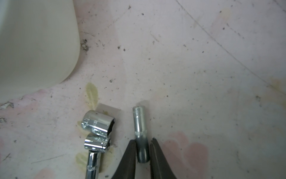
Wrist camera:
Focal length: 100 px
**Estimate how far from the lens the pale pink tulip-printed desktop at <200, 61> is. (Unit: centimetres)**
10.0 cm

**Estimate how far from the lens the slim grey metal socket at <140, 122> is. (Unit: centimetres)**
9.3 cm

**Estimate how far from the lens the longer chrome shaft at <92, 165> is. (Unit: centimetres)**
9.2 cm

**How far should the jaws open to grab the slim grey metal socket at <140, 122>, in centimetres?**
1.1 cm

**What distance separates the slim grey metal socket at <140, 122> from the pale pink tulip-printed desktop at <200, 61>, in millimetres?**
81 mm

